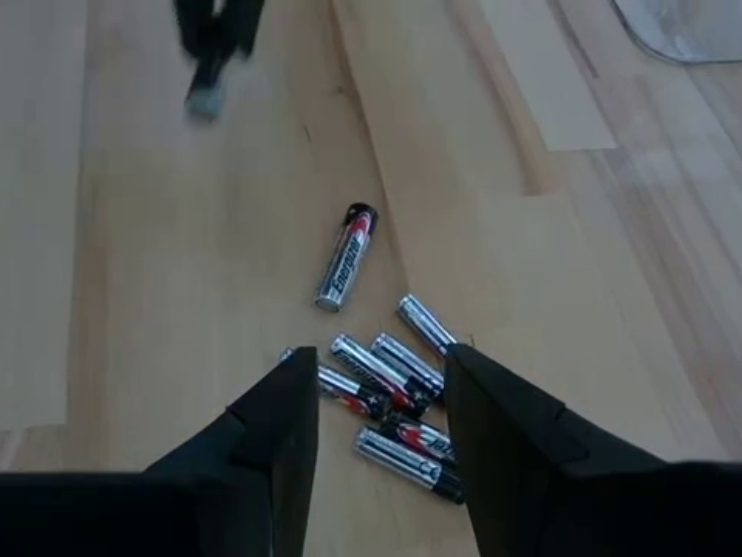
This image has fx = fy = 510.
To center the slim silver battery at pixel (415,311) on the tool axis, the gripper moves 0.027 m to the right and 0.028 m down.
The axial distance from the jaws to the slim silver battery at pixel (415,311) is 0.091 m.
